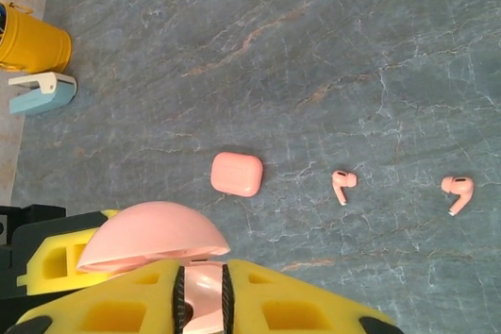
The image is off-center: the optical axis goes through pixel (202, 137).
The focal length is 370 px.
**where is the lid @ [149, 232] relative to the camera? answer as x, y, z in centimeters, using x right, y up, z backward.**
-1.5, -2.7, -10.7

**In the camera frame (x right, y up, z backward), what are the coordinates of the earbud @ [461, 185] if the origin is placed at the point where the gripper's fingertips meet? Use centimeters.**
20.9, -0.4, -20.2

